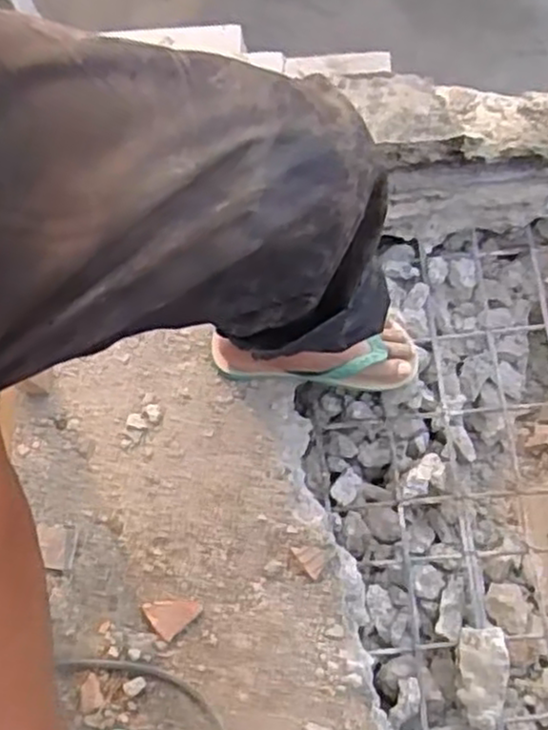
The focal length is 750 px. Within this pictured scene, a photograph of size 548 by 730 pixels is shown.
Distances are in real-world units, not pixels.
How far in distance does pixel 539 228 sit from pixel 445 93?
10.25 inches

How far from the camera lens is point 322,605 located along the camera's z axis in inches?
33.95

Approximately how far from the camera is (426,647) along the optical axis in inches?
35.80

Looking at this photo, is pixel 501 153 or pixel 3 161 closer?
pixel 3 161

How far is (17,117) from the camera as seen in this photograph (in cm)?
40.9

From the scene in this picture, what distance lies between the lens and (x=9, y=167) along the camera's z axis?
0.410m

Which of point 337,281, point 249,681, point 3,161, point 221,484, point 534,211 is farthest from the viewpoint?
point 534,211

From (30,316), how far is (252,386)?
21.66 inches

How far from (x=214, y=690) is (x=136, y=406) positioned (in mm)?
362

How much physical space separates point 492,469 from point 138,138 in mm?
863

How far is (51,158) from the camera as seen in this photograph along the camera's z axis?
0.415m

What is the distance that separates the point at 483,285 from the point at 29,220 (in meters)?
0.845

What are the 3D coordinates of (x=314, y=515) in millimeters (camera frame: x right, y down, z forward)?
(52, 190, 933)

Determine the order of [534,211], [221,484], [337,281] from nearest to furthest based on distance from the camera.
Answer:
[337,281] < [221,484] < [534,211]

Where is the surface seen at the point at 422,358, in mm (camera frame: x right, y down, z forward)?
(209, -7, 1044)

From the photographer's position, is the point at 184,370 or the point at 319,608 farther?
the point at 184,370

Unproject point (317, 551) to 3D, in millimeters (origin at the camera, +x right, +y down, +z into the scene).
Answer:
(53, 225, 887)

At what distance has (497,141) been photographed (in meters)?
0.991

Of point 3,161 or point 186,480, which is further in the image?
point 186,480

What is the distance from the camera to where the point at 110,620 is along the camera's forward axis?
34.40 inches

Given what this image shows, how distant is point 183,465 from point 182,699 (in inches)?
10.92

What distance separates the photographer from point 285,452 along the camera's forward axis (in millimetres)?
944

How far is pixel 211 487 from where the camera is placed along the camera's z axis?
0.931 metres
